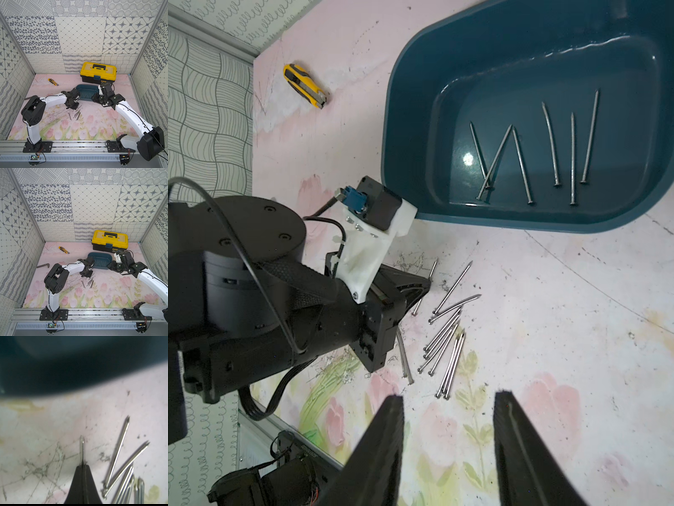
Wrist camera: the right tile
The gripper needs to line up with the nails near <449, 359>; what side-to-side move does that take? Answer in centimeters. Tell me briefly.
I'd say 0.3 centimeters to the right.
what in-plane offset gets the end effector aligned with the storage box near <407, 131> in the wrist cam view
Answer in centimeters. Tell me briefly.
Just 4.4 centimeters to the left and 5.5 centimeters up.
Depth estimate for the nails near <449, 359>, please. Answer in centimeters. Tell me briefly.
32.1 centimeters.
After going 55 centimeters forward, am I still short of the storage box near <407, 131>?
No
